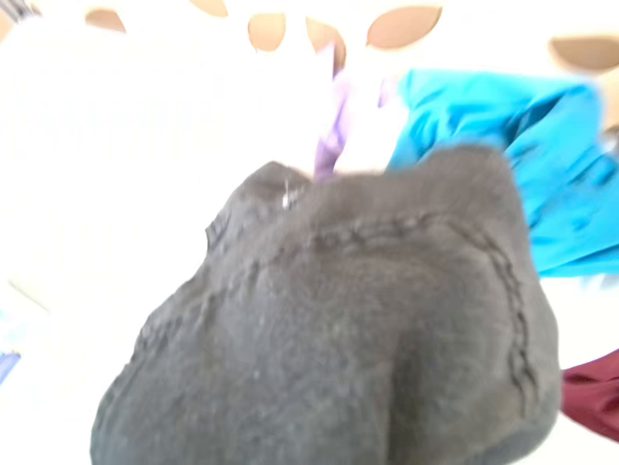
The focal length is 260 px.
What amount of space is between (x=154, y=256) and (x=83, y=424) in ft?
0.655

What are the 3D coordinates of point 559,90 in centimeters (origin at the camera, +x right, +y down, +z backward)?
(28.9, -15.4, -30.2)

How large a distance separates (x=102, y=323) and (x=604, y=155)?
634 mm

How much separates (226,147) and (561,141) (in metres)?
0.435

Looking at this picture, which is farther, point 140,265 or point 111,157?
point 111,157

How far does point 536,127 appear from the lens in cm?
29.6

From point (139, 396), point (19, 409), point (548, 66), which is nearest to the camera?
point (139, 396)

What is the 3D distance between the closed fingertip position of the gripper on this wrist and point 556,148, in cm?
35.8

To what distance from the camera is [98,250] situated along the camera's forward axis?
0.371 metres

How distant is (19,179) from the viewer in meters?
0.395

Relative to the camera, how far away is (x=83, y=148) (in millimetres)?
412

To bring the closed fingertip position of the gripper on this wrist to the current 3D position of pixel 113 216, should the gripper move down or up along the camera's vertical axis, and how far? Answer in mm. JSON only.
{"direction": "up", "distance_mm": 71}

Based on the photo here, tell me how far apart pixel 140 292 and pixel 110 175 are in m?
0.185

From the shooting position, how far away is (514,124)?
311 mm

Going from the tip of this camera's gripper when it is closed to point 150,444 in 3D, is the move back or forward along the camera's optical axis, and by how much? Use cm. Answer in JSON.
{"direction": "back", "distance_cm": 3.1}

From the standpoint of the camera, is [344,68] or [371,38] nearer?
[371,38]

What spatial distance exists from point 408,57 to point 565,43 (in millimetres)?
204

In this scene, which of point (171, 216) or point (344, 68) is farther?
point (344, 68)

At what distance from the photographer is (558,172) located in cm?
28.2

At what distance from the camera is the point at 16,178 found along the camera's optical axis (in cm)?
39.6

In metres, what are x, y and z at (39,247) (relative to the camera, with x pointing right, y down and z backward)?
(-0.390, 0.019, -0.370)

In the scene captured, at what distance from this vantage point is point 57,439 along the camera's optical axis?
0.312m

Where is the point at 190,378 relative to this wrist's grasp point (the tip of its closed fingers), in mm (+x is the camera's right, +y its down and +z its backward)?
(-31, -9, 20)

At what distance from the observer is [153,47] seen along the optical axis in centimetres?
47.5

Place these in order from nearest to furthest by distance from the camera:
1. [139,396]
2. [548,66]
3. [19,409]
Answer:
[139,396]
[19,409]
[548,66]

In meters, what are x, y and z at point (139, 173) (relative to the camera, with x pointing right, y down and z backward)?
(-0.269, -0.087, -0.405)

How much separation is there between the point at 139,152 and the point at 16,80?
274 mm
